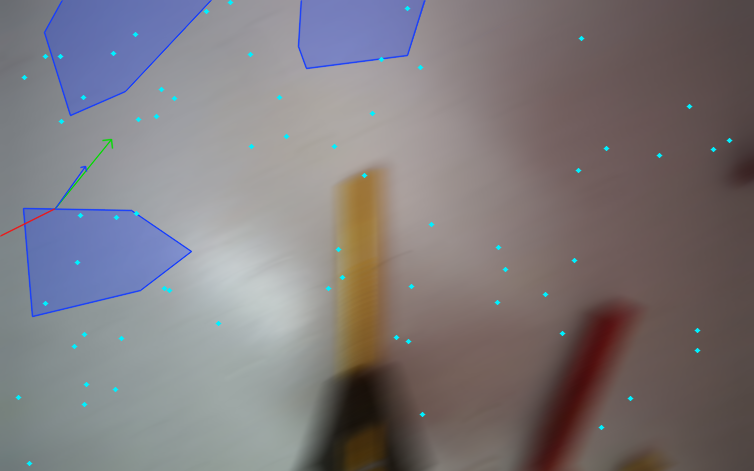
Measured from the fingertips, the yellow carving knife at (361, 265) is 42 mm away.
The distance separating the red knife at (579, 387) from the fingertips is 74 mm.
